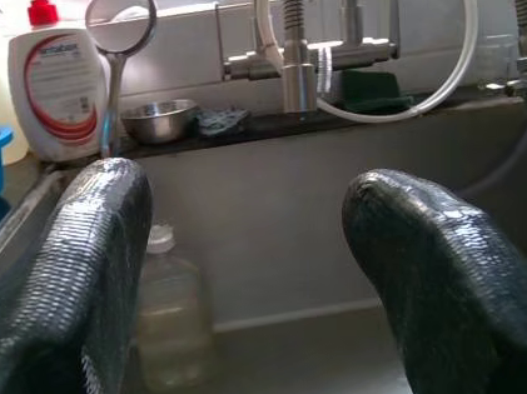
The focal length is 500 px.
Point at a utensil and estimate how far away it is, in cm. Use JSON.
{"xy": [157, 123], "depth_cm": 51.1}
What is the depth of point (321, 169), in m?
0.541
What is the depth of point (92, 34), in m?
0.518
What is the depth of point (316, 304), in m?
0.584
